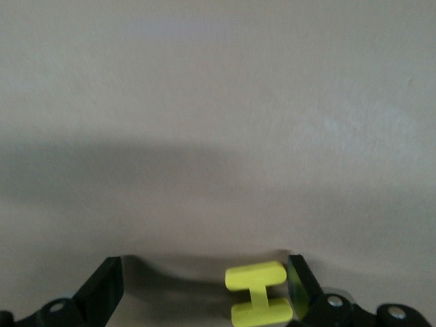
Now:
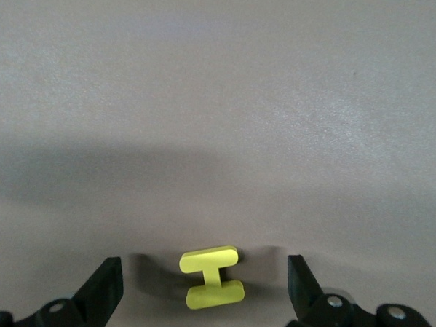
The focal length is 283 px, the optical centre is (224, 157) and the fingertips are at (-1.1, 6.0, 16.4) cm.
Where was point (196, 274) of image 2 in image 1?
[242, 291]
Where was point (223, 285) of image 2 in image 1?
[270, 304]
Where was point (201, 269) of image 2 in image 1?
[247, 286]
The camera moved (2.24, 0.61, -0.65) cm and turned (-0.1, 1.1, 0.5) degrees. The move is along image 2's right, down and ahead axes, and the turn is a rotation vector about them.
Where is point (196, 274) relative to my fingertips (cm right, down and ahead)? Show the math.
Match in image 1: (242, 291)
Lens distortion: small
Without the rotation = (242, 291) rotated by (0.1, -1.1, -0.5) degrees = (238, 290)
Disparity in x = 238 - 196 = 42 px
Pixels from centre = 238 - 224 = 14 px
Depth = (focal length * move right - pixels from centre * move ahead) / disparity = (283 * 2.24 - 14 * (-0.65)) / 42 = (633.92 - (-9.1)) / 42 = 643.02 / 42 = 15.3 cm
Right of the camera = (x - centre x) * depth / focal length = (196 - 224) * 15.3 / 283 = -1.5 cm
Down from the camera = (y - centre y) * depth / focal length = (274 - 157) * 15.3 / 283 = 6.3 cm
From the fingertips = (right, down, depth) - fingertips = (-1.5, 6.3, 15.3) - (-1.1, 6.0, 16.4) = (-0.4, 0.3, -1.1) cm
Between the fingers? yes
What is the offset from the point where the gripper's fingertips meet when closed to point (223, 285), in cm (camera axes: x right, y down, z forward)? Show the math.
Match in image 1: (270, 304)
Lens distortion: small
Without the rotation = (270, 304) rotated by (0.1, -1.1, -0.5) degrees = (266, 303)
Disparity in x = 266 - 223 = 43 px
Pixels from centre = 266 - 224 = 42 px
Depth = (focal length * move right - pixels from centre * move ahead) / disparity = (283 * 2.24 - 42 * (-0.65)) / 43 = (633.92 - (-27.3)) / 43 = 661.22 / 43 = 15.4 cm
Right of the camera = (x - centre x) * depth / focal length = (223 - 224) * 15.4 / 283 = -0.1 cm
Down from the camera = (y - centre y) * depth / focal length = (285 - 157) * 15.4 / 283 = 7.0 cm
From the fingertips = (right, down, depth) - fingertips = (-0.1, 7.0, 15.4) - (-1.1, 6.0, 16.4) = (1.0, 1.0, -1.0) cm
Between the fingers? yes
